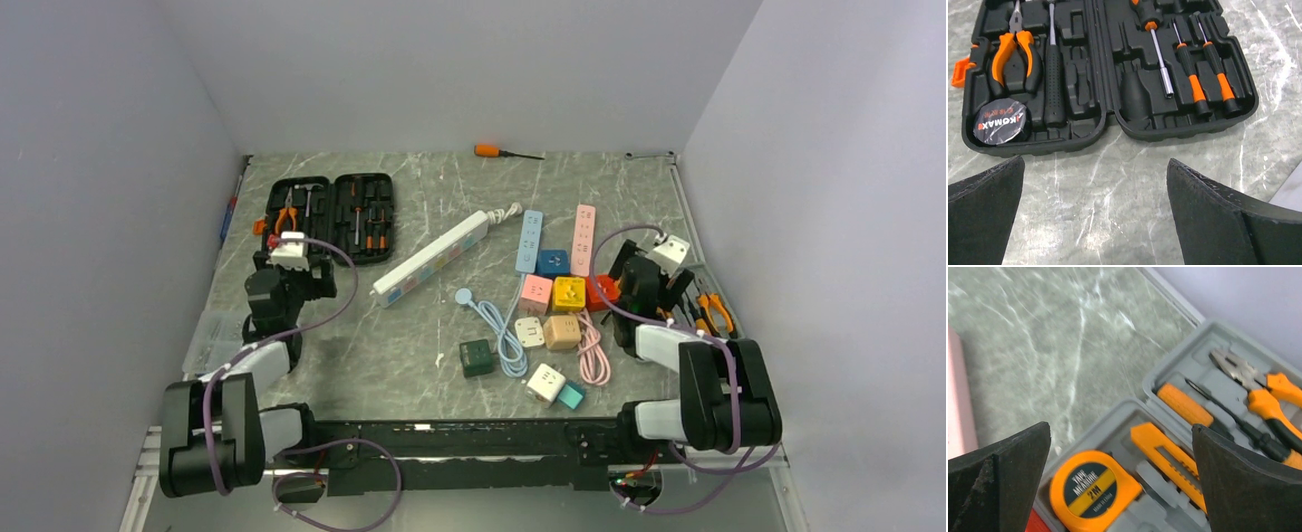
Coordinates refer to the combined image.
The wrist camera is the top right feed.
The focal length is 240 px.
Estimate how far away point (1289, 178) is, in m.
0.220
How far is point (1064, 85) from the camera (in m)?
0.265
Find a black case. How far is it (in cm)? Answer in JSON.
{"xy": [1104, 83], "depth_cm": 25.2}
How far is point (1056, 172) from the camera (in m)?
0.242
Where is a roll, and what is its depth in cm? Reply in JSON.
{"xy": [999, 123], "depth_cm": 23.7}
